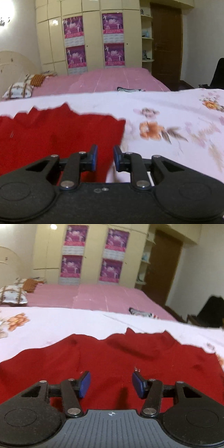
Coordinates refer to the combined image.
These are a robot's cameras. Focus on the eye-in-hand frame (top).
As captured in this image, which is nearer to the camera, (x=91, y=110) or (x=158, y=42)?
(x=91, y=110)

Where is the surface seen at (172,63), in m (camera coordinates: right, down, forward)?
(1.556, -1.251, 2.866)

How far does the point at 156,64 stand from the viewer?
2876mm

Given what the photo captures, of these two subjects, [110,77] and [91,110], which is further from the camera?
[110,77]

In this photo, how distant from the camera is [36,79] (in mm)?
1672

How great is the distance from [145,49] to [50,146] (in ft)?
9.978

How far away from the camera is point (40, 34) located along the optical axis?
78.13 inches

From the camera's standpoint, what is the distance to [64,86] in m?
1.479

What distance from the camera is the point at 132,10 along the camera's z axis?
1864mm

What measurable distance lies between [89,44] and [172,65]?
6.934 ft

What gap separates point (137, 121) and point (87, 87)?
3.213 ft

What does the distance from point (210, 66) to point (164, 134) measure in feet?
8.715

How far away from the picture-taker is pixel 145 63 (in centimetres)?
276.6

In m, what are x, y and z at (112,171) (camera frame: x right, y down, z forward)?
(0.000, 0.084, 0.166)

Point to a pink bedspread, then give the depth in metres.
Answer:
(117, 79), 1.345 metres

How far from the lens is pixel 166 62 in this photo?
285.6 cm

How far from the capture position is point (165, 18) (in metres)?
2.258

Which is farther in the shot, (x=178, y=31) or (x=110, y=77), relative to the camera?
(x=178, y=31)

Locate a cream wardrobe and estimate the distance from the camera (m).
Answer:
(91, 34), 2.115 m
